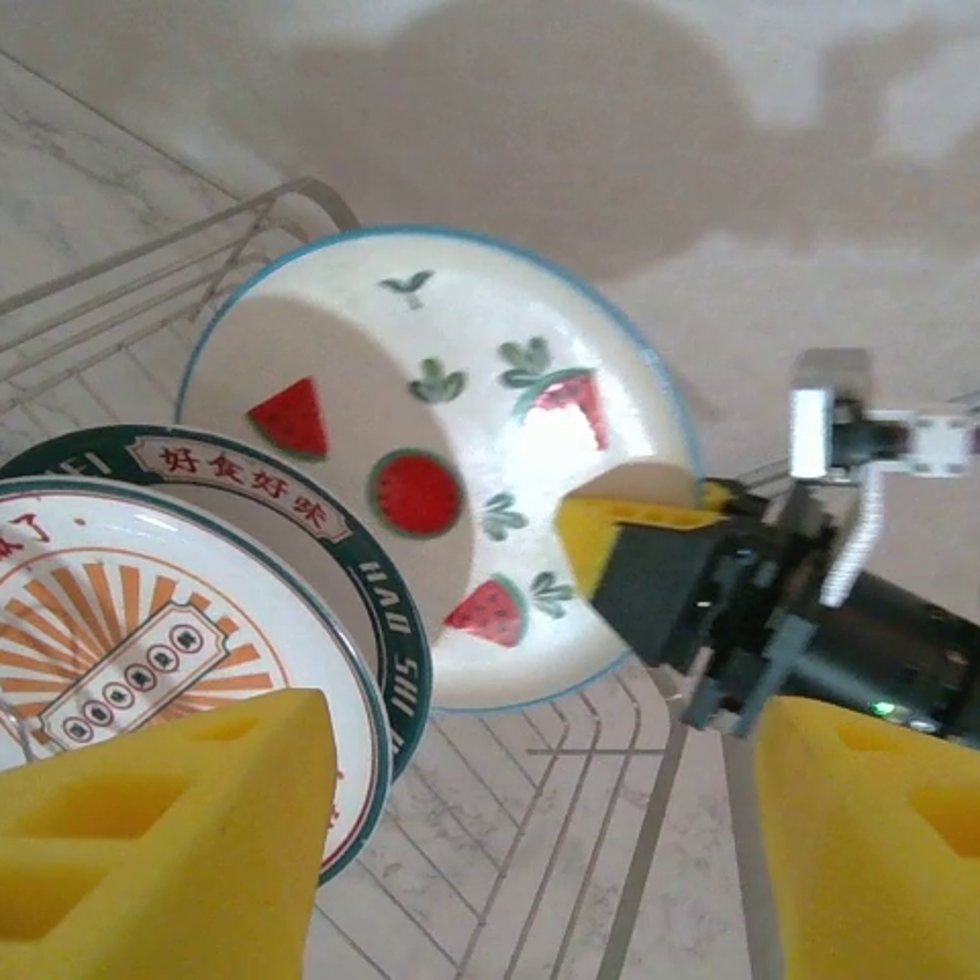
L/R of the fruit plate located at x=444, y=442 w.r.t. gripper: Left
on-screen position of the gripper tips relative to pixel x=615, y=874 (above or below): Above
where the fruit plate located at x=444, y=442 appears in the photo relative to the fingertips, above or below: Above
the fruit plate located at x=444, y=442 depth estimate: 12.4 inches
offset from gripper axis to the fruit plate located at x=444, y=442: Left 1.7 inches, down 2.6 inches
